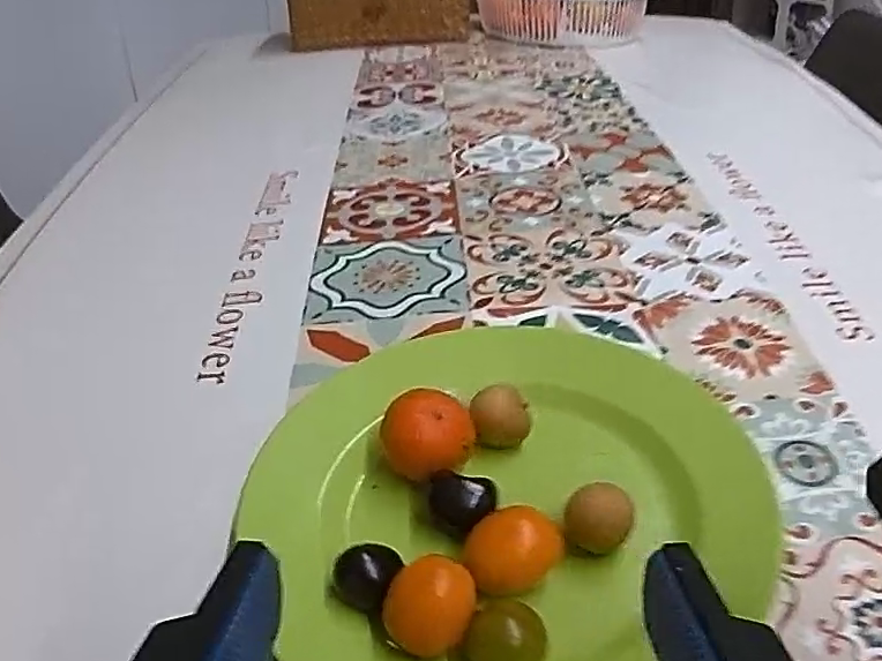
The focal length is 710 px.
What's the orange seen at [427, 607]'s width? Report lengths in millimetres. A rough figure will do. 29 millimeters
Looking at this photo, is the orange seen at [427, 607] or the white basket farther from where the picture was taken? The white basket
